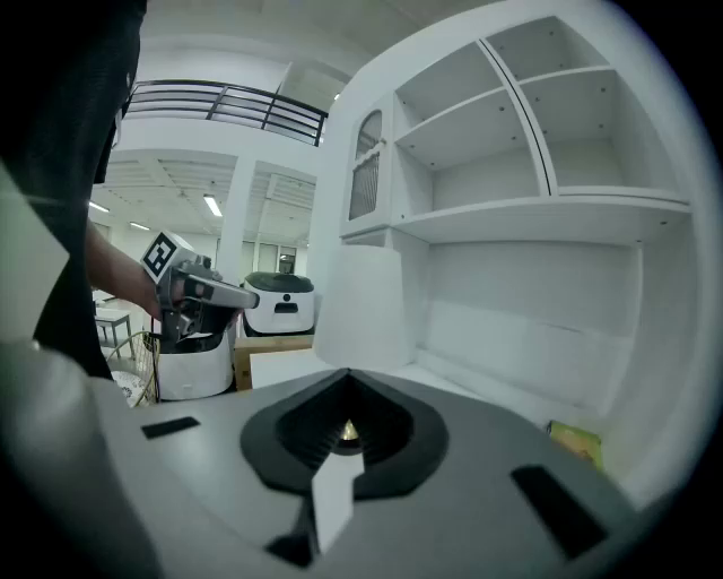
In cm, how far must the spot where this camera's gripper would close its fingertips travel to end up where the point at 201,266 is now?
29.4

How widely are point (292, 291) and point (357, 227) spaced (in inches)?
29.87

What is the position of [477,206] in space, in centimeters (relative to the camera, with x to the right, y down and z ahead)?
(24.4, -17.1, 29.8)

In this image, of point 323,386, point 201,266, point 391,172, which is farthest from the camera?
point 391,172

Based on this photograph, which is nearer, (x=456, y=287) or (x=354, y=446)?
(x=354, y=446)

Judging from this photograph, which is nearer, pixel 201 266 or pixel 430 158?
pixel 201 266

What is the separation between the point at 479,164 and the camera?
1.522 feet

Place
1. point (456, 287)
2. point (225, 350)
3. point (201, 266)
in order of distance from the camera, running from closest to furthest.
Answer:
point (201, 266)
point (456, 287)
point (225, 350)

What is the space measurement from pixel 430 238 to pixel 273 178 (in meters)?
2.520

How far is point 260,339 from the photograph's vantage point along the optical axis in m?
0.893

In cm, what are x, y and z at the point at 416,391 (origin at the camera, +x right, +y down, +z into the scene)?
(2.8, 5.2, 7.6)

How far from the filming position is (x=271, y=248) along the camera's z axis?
156.60 inches

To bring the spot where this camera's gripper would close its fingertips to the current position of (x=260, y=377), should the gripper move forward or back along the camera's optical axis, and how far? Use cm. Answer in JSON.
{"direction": "forward", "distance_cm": 34.5}

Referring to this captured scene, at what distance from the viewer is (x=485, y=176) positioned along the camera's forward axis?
0.456m

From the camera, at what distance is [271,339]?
915 mm

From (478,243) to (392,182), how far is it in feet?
1.154

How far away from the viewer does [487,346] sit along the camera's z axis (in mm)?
463

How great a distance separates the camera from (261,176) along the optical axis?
6.567 ft

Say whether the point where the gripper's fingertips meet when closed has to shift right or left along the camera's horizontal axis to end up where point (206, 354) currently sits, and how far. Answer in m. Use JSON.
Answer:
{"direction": "left", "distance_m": 0.896}

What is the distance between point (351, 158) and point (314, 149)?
174.8cm

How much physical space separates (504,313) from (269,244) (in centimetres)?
461.3

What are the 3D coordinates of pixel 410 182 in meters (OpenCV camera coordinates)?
(0.179, -0.378, 0.545)

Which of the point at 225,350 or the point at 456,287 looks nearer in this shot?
the point at 456,287

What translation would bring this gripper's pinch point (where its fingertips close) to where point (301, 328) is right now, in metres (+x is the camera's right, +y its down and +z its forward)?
(-0.441, 0.252, 1.120)

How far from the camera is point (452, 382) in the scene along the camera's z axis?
508 mm

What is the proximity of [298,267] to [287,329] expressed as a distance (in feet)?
10.375

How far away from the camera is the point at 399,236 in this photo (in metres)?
0.531
